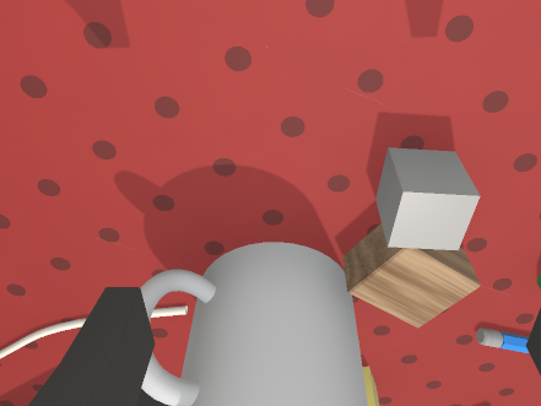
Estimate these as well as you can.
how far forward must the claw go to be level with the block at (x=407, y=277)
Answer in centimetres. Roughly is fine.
About 7 cm
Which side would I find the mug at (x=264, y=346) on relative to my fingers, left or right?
Left
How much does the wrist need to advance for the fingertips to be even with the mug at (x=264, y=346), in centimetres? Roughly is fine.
About 4 cm
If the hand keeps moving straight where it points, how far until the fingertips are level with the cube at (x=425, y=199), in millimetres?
About 61 mm
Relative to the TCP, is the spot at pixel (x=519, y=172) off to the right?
Yes
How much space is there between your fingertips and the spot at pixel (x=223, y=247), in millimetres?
About 123 mm
